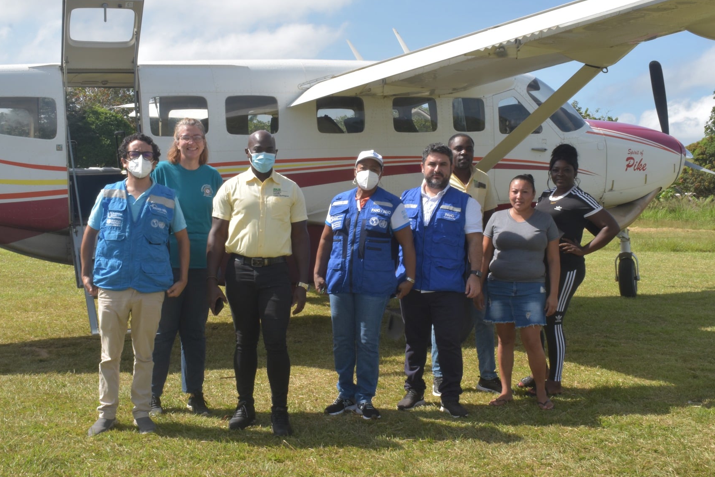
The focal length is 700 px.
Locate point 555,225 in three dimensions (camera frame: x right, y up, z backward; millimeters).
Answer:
(1506, 99, -5271)

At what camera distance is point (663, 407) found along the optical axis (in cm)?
530

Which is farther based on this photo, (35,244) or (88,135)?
(88,135)

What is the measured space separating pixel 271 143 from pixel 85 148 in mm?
5709

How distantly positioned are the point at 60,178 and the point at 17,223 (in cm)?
64

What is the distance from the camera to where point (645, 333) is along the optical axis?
835 centimetres

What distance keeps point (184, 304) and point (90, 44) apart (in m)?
3.74

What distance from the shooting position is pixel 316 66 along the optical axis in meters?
8.61

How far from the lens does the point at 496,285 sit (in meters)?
5.33

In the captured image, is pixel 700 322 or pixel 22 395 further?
pixel 700 322

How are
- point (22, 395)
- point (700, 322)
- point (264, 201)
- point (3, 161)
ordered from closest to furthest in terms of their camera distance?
1. point (264, 201)
2. point (22, 395)
3. point (3, 161)
4. point (700, 322)

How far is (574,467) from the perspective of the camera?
4.15 m

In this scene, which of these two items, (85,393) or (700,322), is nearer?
(85,393)

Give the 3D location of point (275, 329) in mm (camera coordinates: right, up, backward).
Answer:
(-533, -593, -4565)

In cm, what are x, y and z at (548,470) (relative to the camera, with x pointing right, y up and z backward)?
(113, -137, -411)

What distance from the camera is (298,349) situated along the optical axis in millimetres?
7715

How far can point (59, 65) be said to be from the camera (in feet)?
24.7

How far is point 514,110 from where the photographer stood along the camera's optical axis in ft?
30.2

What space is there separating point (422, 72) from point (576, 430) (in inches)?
159

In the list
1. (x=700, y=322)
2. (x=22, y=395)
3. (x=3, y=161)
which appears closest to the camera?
(x=22, y=395)

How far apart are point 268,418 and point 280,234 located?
1.42m

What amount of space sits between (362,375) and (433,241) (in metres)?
1.10

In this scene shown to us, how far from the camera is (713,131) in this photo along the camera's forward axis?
197ft
